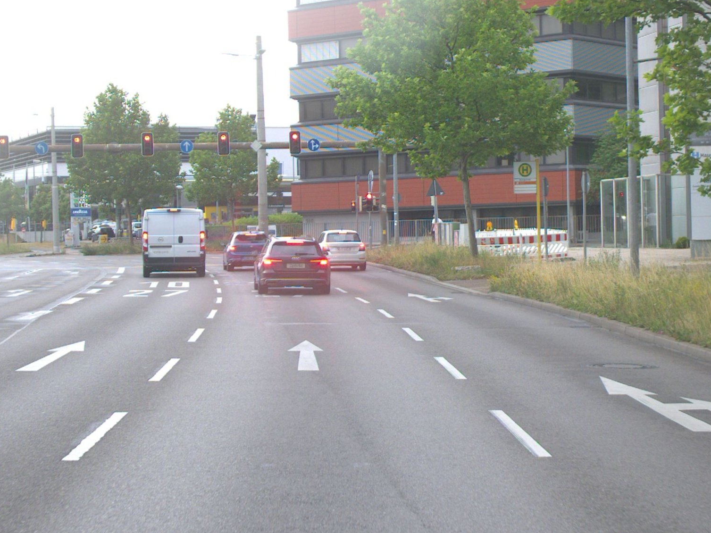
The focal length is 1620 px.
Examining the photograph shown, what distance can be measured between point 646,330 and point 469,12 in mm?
28087

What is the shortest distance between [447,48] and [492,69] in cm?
185

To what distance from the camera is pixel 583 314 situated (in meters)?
29.9

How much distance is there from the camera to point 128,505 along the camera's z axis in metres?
9.43

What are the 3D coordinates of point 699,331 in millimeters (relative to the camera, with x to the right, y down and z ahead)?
(4704, 876, 22063)

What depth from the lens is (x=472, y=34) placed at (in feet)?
170

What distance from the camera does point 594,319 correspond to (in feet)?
94.0

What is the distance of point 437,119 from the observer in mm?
49320

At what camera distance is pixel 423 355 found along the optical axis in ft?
69.0

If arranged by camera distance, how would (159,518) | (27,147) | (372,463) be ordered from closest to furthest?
1. (159,518)
2. (372,463)
3. (27,147)

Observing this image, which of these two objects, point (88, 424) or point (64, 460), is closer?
point (64, 460)

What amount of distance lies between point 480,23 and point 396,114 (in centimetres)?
395

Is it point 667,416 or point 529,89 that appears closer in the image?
point 667,416

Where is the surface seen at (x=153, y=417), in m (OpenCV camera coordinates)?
(-1.76, 1.30, 14.07)

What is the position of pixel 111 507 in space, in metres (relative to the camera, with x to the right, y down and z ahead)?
(-1.43, 1.40, 9.46)

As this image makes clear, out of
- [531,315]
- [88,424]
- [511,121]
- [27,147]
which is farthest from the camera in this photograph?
[27,147]

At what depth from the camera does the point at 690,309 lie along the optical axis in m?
23.9

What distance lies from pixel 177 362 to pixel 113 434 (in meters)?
6.97

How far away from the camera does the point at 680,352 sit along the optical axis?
72.1 feet

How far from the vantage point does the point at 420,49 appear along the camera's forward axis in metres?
49.9

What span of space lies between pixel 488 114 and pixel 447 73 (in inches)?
75.5

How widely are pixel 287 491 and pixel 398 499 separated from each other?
71 cm

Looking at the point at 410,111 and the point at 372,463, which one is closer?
the point at 372,463
